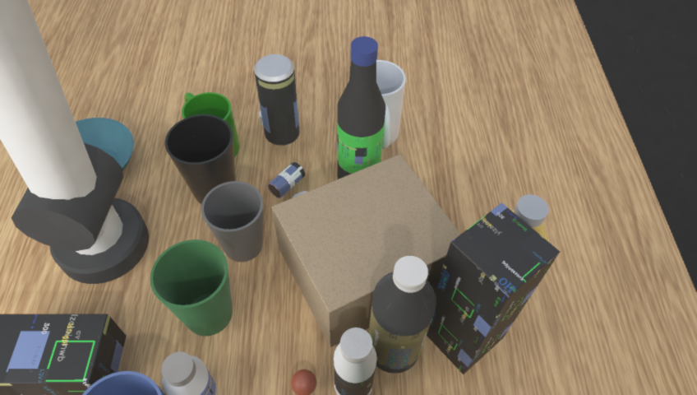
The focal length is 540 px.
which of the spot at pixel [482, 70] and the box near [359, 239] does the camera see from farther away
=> It's the spot at pixel [482, 70].
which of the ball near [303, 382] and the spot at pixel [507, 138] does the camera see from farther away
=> It's the spot at pixel [507, 138].
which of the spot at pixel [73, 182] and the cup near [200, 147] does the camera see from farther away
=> It's the cup near [200, 147].
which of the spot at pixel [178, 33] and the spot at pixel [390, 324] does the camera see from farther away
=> It's the spot at pixel [178, 33].
